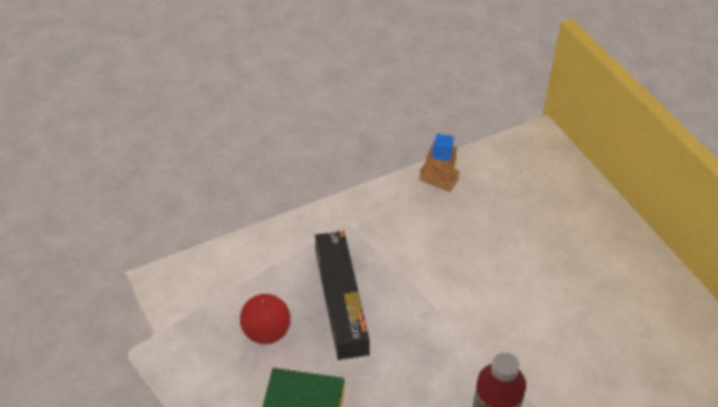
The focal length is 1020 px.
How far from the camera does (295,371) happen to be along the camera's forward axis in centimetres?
125.4

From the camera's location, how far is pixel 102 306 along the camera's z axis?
2.391 metres

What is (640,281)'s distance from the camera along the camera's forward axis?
138.9 centimetres

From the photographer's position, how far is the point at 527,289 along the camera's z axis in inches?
54.29

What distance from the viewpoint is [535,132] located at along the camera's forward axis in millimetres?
1581

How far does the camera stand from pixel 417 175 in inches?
59.81

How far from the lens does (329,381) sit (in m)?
1.245

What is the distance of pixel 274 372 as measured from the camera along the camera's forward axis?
1.252 m

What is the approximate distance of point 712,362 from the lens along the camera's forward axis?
1302 mm
